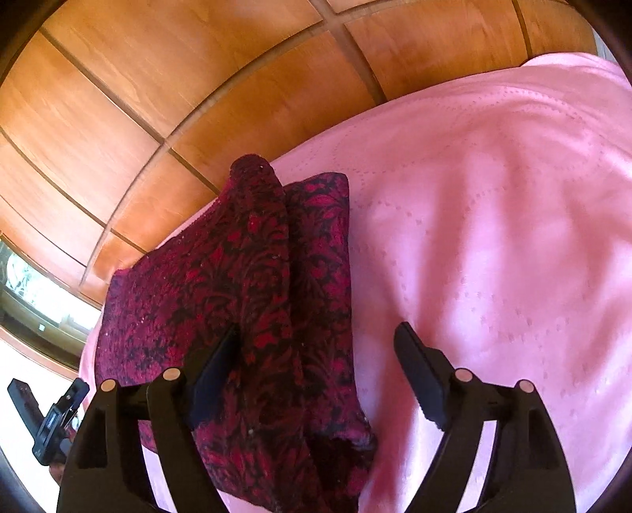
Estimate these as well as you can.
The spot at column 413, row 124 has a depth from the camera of 21.0 cm.
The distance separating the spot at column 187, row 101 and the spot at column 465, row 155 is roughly 42.6 cm.
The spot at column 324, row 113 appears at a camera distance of 35.7 cm.
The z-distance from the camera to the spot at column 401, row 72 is 28.4 cm.
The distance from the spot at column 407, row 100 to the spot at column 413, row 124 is 7.6 cm.
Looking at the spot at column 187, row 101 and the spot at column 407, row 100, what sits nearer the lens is the spot at column 407, row 100.
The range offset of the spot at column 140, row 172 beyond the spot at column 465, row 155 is 25.5 cm.
